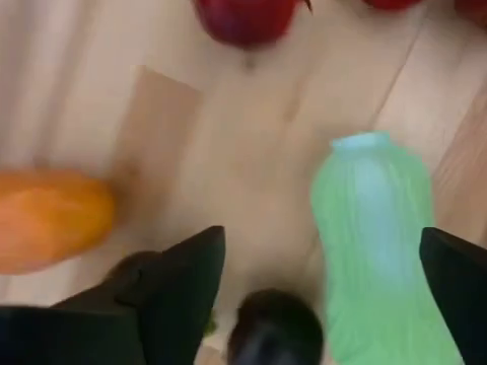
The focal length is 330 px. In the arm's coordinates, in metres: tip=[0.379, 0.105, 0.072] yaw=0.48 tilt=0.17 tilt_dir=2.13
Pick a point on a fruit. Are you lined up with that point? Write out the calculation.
Fruit: pixel (41, 212)
Where the gripper would land: (314, 192)
Offset right in the image ≈ -0.125 m
Offset up in the image ≈ -0.002 m
Image right, in the arm's axes = (cos(yaw), sin(yaw)) = (cos(0.48), sin(0.48)) = (0.887, 0.462)
Image up, in the arm's axes = (-sin(yaw), cos(yaw)) = (-0.462, 0.887)
Move = offset right · image right + offset up · image up = -0.125 · (0.887, 0.462) + (-0.002) · (-0.462, 0.887) = (-0.110, -0.060) m
Target = tip + move = (0.379, 0.105) + (-0.110, -0.060) = (0.269, 0.045) m
Length of the move = √((-0.110)² + (-0.060)²) = 0.125 m
Lined up (within 0.02 m)? 0.125 ≥ 0.02, so no
